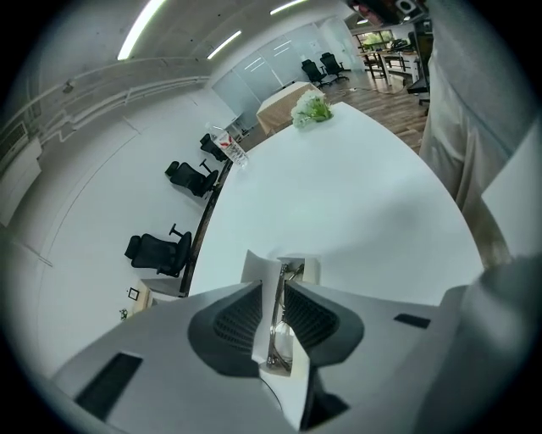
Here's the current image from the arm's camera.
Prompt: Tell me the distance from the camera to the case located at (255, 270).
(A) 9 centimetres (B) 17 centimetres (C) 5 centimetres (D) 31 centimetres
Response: (B) 17 centimetres

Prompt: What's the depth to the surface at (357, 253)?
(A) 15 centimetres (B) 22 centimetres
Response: (A) 15 centimetres

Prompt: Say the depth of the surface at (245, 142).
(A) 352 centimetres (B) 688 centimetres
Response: (A) 352 centimetres

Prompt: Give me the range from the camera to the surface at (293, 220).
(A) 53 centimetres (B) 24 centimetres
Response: (B) 24 centimetres

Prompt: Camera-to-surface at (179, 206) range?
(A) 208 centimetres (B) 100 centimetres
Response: (A) 208 centimetres

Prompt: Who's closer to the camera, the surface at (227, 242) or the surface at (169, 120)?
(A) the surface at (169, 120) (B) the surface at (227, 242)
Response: (B) the surface at (227, 242)

